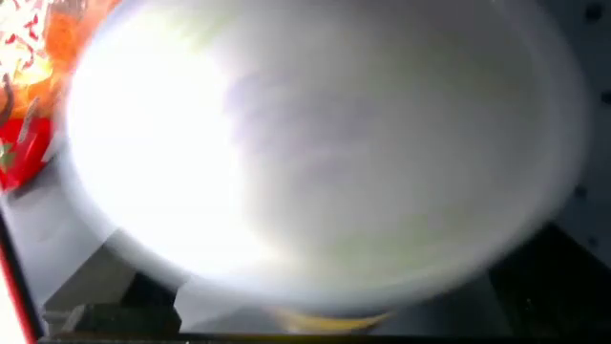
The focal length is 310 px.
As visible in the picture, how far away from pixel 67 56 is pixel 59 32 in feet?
0.061

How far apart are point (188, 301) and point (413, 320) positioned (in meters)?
0.152

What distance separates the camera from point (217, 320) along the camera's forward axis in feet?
0.696

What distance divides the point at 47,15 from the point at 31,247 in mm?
174

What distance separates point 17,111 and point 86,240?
12.2cm

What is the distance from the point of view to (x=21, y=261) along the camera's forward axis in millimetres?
237

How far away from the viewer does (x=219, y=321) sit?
0.695 feet

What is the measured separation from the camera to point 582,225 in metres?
0.172

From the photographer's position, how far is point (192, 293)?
220mm

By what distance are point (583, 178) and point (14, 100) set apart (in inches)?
15.39

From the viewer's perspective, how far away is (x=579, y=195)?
16.5 centimetres

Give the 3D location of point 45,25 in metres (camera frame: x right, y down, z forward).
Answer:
(-0.187, -0.107, 0.225)

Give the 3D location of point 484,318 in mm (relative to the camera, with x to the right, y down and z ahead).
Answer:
(111, 90, 192)

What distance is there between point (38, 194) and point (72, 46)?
0.128m

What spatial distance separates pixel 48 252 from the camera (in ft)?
0.786

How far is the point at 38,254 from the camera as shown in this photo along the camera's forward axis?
23.9 centimetres

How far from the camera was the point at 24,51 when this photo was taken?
236mm

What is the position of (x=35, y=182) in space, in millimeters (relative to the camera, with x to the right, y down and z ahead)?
(-234, 9, 272)
